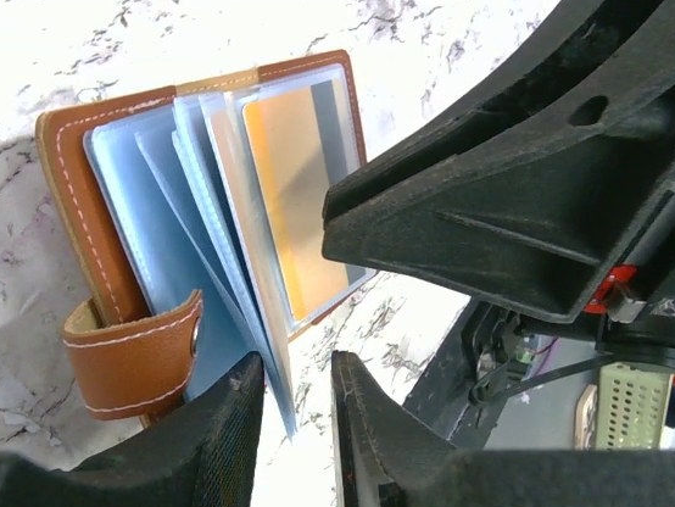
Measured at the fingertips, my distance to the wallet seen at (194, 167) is 59 mm.
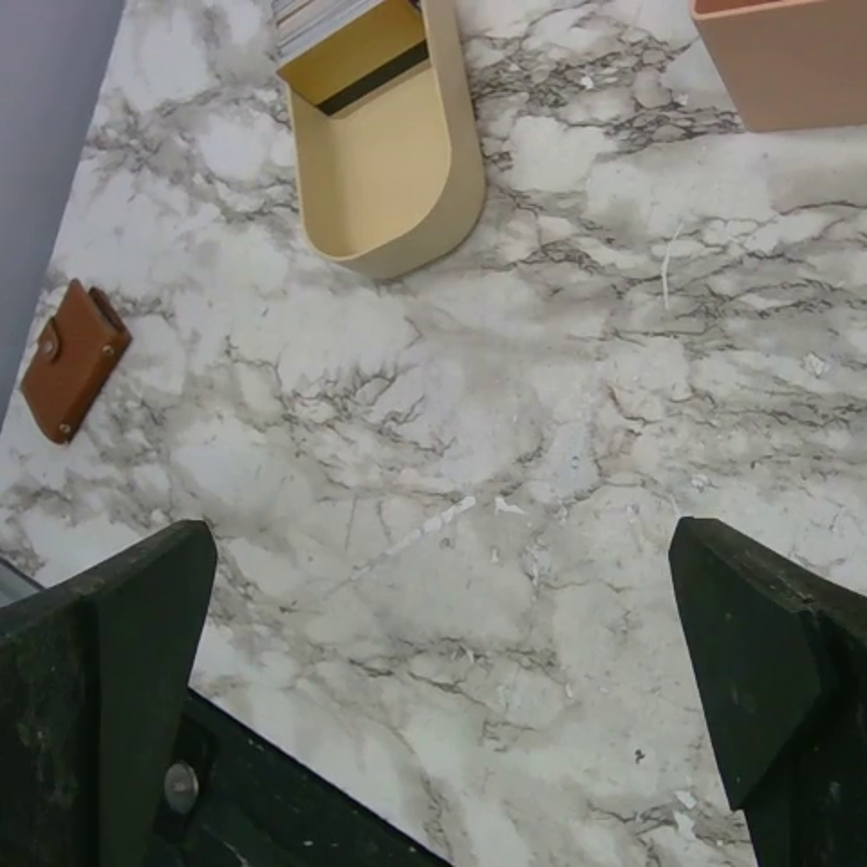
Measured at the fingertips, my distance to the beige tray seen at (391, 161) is 365 mm.
